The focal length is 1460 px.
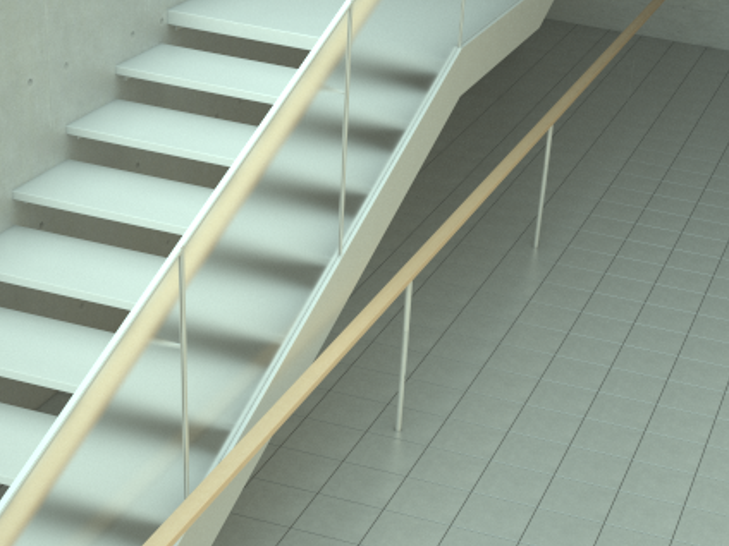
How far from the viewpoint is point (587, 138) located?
11804 mm

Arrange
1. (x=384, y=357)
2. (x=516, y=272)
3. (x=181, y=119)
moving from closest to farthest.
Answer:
(x=181, y=119) → (x=384, y=357) → (x=516, y=272)

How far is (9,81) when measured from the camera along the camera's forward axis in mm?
6692

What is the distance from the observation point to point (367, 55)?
20.5 feet

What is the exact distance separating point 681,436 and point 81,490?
3861 millimetres

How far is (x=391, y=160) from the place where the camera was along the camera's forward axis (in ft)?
22.3

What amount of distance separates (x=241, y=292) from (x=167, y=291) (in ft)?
2.00

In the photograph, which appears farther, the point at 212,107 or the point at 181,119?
the point at 212,107

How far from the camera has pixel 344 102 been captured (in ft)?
20.0

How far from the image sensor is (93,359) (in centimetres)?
607

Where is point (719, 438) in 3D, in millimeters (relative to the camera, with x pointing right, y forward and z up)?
(1828, 7428, -838)

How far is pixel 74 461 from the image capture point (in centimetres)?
440

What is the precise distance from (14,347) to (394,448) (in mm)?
1935

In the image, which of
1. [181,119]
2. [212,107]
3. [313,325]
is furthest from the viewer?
[212,107]

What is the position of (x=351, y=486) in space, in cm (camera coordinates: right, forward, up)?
(-7, 679, -99)

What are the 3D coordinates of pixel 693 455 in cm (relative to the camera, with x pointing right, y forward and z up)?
(165, 725, -90)

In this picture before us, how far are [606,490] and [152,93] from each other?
3.12 meters

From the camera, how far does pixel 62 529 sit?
14.4 feet

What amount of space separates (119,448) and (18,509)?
59 centimetres

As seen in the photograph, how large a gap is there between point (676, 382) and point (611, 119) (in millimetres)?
4667

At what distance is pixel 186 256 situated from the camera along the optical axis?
4916 mm

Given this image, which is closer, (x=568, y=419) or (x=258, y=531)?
(x=258, y=531)

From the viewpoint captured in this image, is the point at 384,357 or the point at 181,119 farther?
the point at 384,357
